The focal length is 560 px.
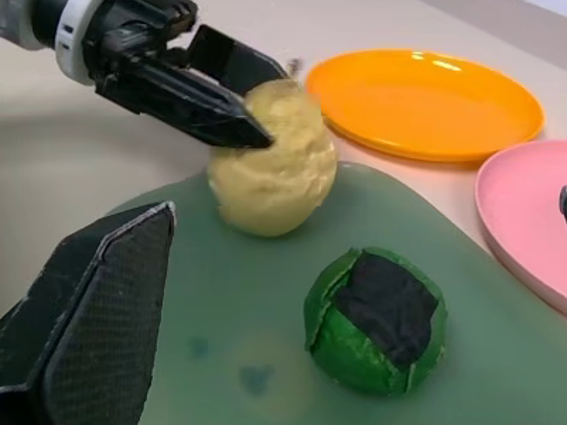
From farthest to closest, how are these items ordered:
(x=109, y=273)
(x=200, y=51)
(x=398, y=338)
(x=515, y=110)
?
(x=515, y=110) → (x=200, y=51) → (x=398, y=338) → (x=109, y=273)

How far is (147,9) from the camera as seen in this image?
11.27 inches

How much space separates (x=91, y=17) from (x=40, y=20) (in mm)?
36

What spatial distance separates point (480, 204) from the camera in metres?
0.331

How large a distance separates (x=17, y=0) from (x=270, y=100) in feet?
0.474

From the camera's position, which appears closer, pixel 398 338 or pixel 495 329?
pixel 398 338

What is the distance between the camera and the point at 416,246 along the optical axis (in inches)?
12.79

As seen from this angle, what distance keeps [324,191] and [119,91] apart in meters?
0.118

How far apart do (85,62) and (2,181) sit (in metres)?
0.114

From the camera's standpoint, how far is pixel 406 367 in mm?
218

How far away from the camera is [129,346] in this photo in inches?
3.10

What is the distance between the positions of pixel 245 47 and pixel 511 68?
0.368 meters

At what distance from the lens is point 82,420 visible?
2.58 inches

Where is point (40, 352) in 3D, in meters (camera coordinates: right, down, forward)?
(-0.025, 0.015, 0.061)

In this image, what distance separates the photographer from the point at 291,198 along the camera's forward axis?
0.282 m

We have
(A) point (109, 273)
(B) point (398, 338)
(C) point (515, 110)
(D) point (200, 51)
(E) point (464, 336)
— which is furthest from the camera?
(C) point (515, 110)

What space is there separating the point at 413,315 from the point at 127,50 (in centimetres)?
18.3

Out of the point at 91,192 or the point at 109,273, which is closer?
the point at 109,273

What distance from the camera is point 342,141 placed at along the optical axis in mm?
425

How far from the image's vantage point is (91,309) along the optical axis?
0.068m

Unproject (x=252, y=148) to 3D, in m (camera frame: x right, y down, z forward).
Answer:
(-0.015, -0.031, 0.271)

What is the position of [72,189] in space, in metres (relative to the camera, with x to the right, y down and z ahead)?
(-0.130, -0.014, 0.351)
